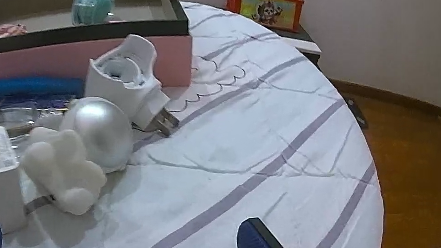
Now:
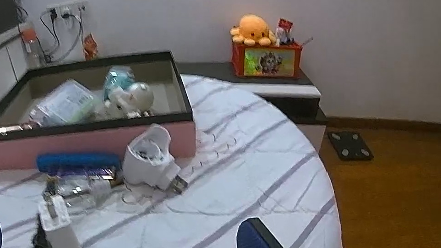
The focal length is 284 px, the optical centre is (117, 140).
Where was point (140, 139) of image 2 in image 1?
[112, 54]
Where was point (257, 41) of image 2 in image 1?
out of view
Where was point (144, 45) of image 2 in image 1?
out of view
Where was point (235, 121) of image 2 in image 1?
[241, 49]
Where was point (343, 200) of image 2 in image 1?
hidden
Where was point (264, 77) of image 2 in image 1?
hidden
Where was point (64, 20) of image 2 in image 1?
out of view
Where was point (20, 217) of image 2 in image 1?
out of view
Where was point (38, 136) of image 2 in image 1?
out of view
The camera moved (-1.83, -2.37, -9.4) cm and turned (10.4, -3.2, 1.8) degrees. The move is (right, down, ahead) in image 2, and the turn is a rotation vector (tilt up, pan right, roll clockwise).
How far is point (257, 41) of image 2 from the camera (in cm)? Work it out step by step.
Match in image 1: out of view, so can't triangulate
Depth ≈ 108.7 cm
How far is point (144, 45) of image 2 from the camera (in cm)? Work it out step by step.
Match in image 1: out of view, so can't triangulate
Depth ≈ 143.8 cm
